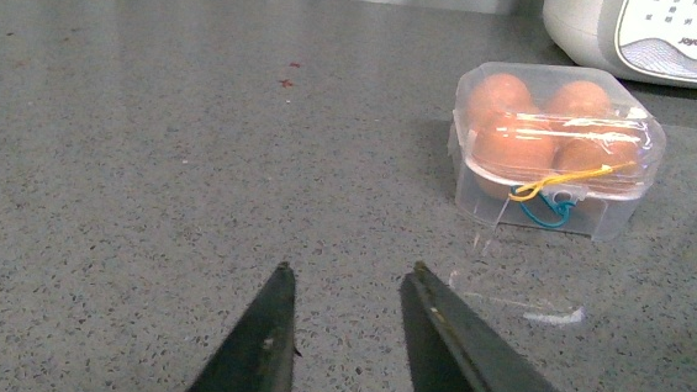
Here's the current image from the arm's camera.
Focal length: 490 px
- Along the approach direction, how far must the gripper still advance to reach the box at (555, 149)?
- 0.154 m.
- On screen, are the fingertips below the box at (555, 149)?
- Yes.
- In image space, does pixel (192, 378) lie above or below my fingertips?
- Below.
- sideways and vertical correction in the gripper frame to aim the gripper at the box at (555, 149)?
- Right by 0.126 m, down by 0.048 m.
